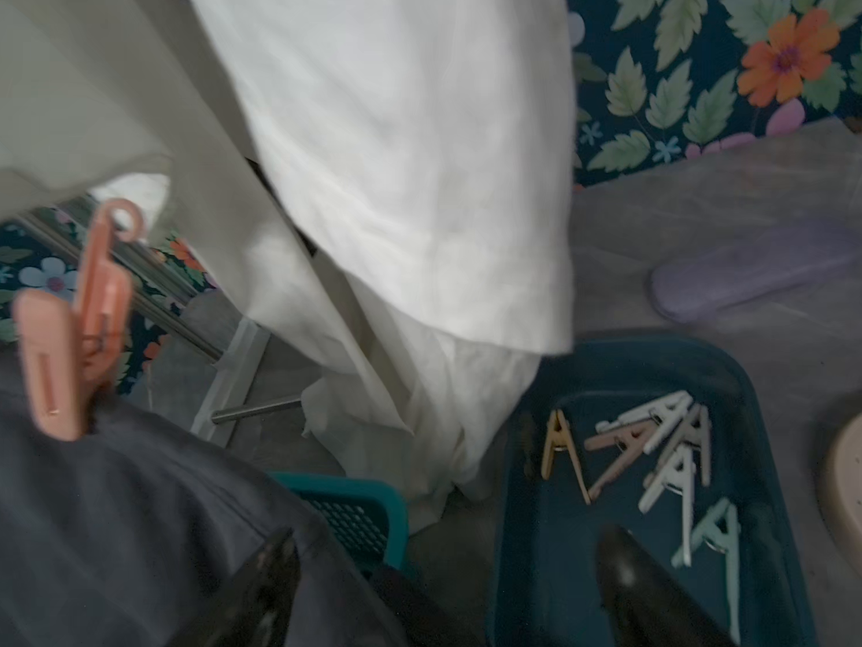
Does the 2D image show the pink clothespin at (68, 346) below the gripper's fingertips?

No.

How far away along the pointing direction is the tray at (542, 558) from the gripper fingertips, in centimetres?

Looks like 13.4cm.

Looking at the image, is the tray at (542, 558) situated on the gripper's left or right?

Right, judging by the image.

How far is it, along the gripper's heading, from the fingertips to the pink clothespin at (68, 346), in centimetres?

Around 4.5cm forward.

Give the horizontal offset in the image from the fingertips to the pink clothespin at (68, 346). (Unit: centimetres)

Estimate: 11.9cm to the left.

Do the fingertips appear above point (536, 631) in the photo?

Yes.

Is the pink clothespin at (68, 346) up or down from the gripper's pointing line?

It's up in the gripper's frame.

